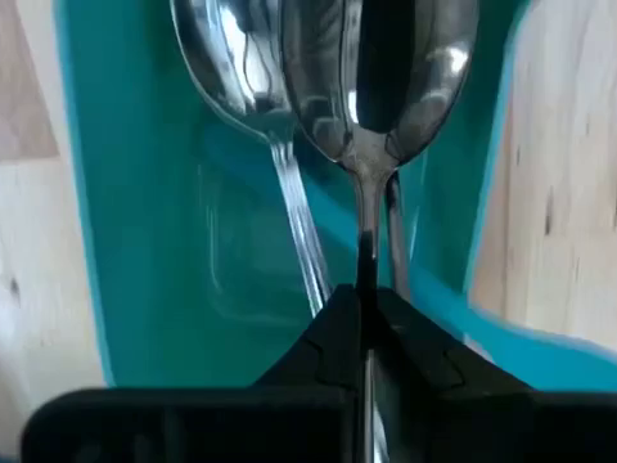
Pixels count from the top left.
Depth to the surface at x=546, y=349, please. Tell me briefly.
11.9 cm.

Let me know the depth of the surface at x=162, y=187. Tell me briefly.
Its depth is about 13.2 cm.

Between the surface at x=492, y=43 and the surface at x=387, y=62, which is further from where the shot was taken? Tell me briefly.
Farther: the surface at x=492, y=43

